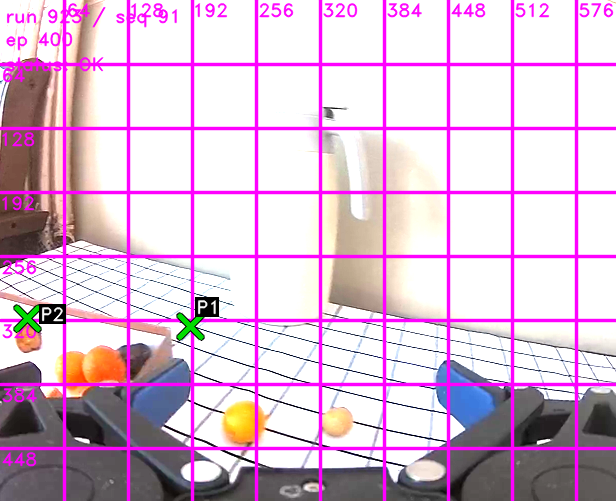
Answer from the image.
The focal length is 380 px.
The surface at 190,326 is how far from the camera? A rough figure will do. 456 mm
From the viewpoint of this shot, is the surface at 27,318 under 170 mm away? no
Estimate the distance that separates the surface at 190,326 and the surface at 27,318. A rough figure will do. 213 mm
